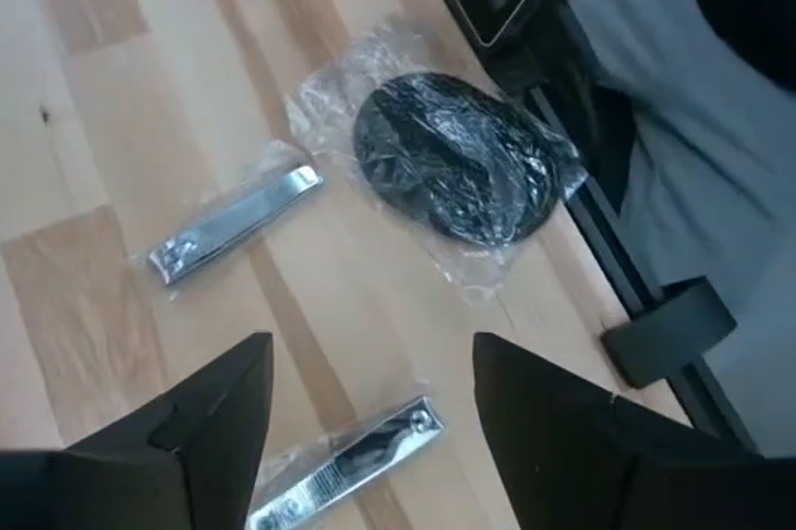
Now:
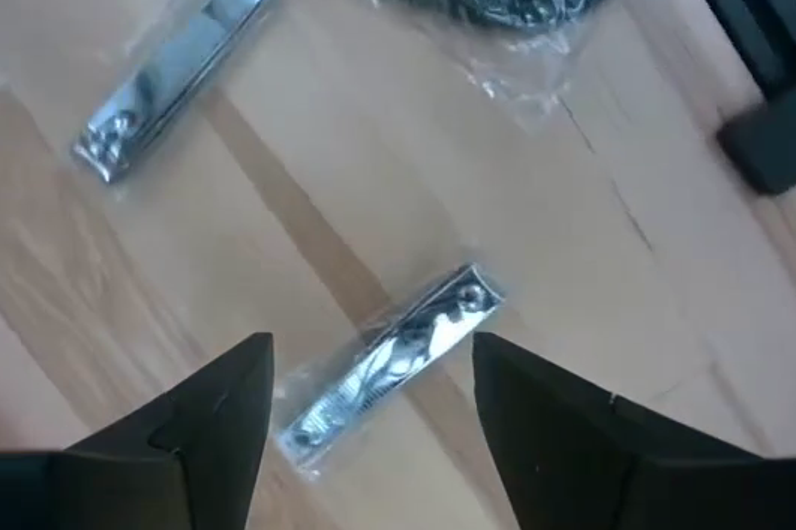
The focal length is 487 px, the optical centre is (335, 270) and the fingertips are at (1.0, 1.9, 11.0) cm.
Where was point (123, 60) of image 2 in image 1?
[198, 208]
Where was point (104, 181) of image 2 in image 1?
[164, 283]
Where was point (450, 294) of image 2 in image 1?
[404, 416]
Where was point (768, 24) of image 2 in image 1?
[631, 275]
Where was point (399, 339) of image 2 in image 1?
[361, 445]
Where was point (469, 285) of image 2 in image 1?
[420, 411]
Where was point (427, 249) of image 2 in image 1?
[391, 382]
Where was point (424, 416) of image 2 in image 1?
[370, 525]
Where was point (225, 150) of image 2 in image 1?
[256, 282]
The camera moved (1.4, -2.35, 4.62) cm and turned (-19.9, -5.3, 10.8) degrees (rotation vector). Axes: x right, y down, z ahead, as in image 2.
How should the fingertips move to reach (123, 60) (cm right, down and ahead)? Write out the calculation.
Same point in image 1: (198, 208)
Lens distortion: small
With the camera's turn undone = (198, 208) rotated by (19.9, 5.3, -10.8) degrees = (208, 51)
Parallax in x = 208 - 123 = 85 px
Pixels from centre = 208 - 335 = -127 px
Depth = (focal length * move right - pixels from centre * move ahead) / parallax = (487 * 1.4 - (-127) * 4.62) / 85 = (681.8 - (-586.74)) / 85 = 1268.54 / 85 = 14.9 cm
Right of the camera = (x - centre x) * depth / focal length = (123 - 335) * 14.9 / 487 = -6.5 cm
Down from the camera = (y - centre y) * depth / focal length = (60 - 270) * 14.9 / 487 = -6.4 cm
From the fingertips = (right, down, depth) - fingertips = (-6.5, -6.4, 14.9) - (1.0, 1.9, 11.0) = (-7.5, -8.3, 3.9) cm
Between the fingers? no
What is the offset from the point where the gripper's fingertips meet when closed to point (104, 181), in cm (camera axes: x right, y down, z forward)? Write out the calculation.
Same point in image 1: (164, 283)
Lens distortion: small
With the camera's turn undone = (164, 283) rotated by (19.9, 5.3, -10.8) degrees = (197, 140)
Parallax in x = 197 - 104 = 93 px
Pixels from centre = 197 - 335 = -138 px
Depth = (focal length * move right - pixels from centre * move ahead) / parallax = (487 * 1.4 - (-138) * 4.62) / 93 = (681.8 - (-637.56)) / 93 = 1319.36 / 93 = 14.2 cm
Right of the camera = (x - centre x) * depth / focal length = (104 - 335) * 14.2 / 487 = -6.7 cm
Down from the camera = (y - centre y) * depth / focal length = (181 - 270) * 14.2 / 487 = -2.6 cm
From the fingertips = (right, down, depth) - fingertips = (-6.7, -2.6, 14.2) - (1.0, 1.9, 11.0) = (-7.7, -4.5, 3.2) cm
Between the fingers? no
